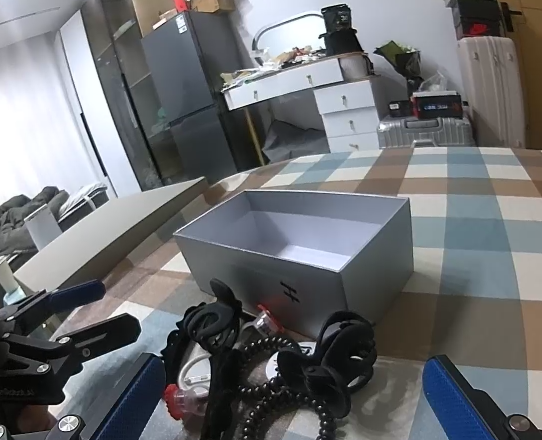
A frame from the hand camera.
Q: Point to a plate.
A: I can't answer that: there isn't a plate in the photo.
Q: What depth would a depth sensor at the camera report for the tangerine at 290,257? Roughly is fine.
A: I don't see any tangerine in this image.
